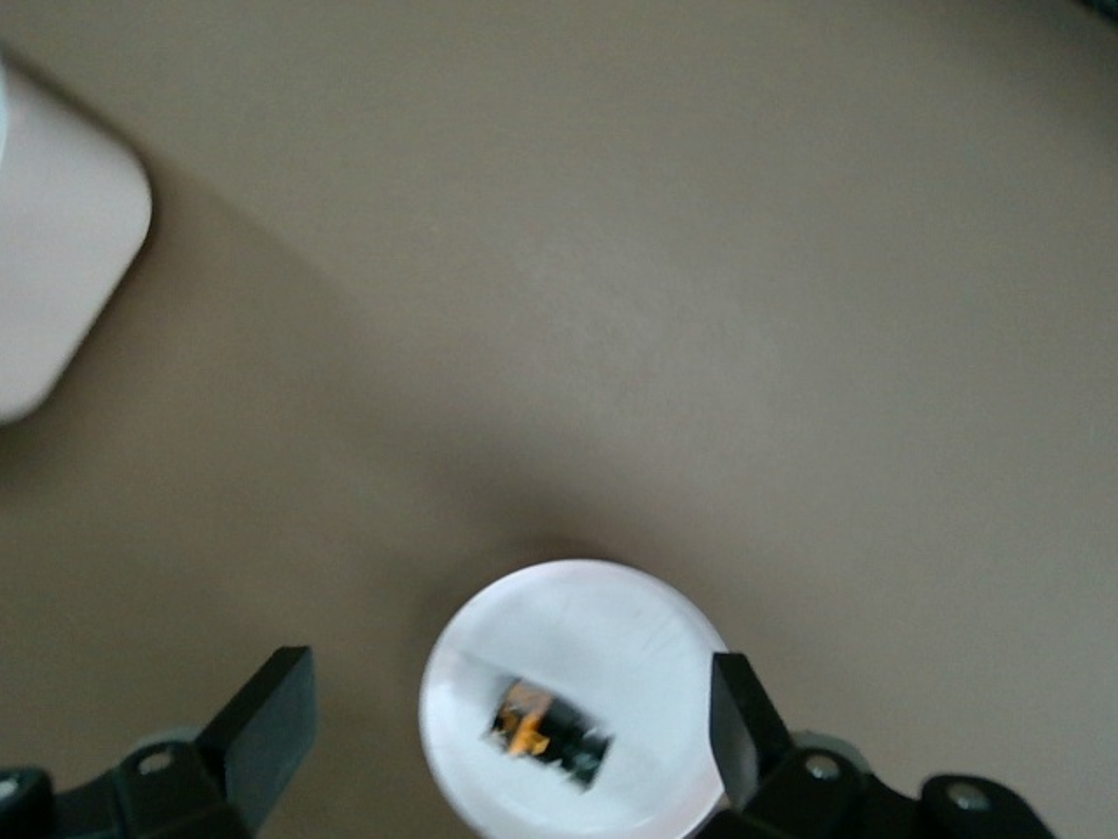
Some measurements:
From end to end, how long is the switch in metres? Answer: 0.065
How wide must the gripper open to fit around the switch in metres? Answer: 0.037
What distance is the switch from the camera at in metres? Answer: 0.377
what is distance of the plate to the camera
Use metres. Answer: 0.407
